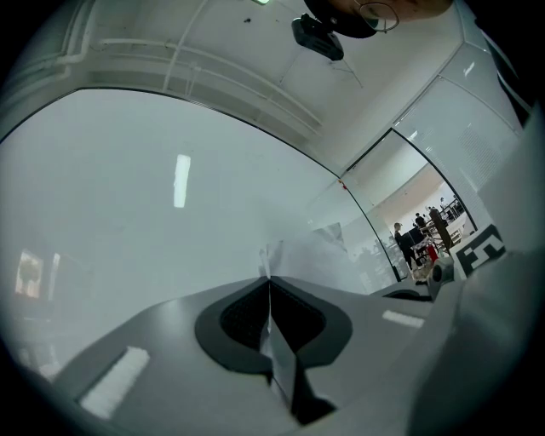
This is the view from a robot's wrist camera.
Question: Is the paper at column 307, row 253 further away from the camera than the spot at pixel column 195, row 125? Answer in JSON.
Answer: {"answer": false}

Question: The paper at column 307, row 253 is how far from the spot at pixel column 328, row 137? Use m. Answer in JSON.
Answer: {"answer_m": 2.621}

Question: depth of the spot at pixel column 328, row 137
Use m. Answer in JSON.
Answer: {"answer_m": 2.059}

